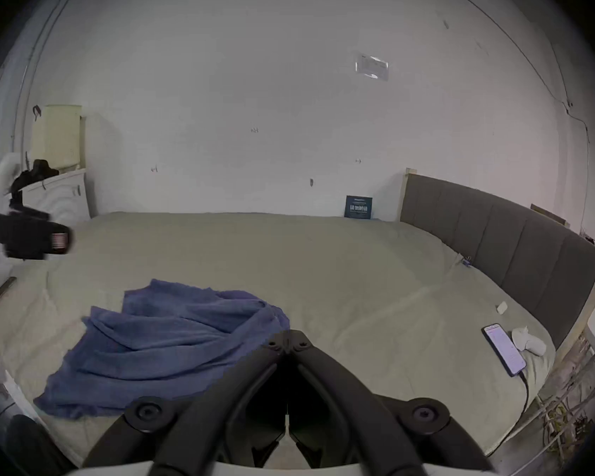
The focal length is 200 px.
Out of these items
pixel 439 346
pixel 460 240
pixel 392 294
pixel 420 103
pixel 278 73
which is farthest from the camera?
pixel 420 103

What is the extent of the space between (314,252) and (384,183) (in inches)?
32.18

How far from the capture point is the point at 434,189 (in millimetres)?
853

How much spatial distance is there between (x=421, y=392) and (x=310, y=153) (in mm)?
1142

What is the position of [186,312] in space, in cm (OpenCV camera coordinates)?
(-20.0, 13.5, 31.0)

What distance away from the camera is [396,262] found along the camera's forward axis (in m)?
0.629

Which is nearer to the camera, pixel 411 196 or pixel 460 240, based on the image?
pixel 460 240

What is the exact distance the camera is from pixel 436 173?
119.2 centimetres

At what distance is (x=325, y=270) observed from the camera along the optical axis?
56.9cm

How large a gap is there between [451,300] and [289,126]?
109.1cm

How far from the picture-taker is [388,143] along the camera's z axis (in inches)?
43.09

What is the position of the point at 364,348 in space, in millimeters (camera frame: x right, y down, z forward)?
(126, 202, 322)

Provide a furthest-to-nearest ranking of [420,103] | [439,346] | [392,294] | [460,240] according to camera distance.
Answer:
[420,103], [460,240], [392,294], [439,346]

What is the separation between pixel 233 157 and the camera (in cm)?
104.9

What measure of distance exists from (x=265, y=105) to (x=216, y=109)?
28.1cm

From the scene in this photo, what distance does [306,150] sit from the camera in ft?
3.535

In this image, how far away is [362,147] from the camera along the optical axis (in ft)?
3.594

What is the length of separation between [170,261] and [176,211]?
730 mm

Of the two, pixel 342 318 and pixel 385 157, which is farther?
pixel 385 157

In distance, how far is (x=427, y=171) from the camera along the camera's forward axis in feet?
3.873

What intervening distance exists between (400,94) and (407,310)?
1299mm

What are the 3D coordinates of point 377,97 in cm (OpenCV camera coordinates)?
(49.6, -86.6, 97.8)

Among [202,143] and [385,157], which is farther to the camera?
[385,157]
